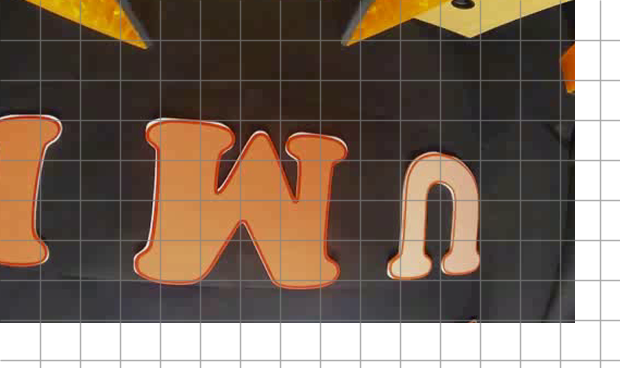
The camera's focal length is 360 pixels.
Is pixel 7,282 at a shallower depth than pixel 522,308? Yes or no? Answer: yes
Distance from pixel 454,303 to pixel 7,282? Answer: 913 millimeters
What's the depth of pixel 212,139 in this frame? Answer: 565 millimeters
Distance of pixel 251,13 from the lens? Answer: 635 millimeters
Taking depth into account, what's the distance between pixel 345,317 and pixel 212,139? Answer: 439 millimeters
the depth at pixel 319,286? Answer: 579 millimeters
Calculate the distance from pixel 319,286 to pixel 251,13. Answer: 598 millimeters
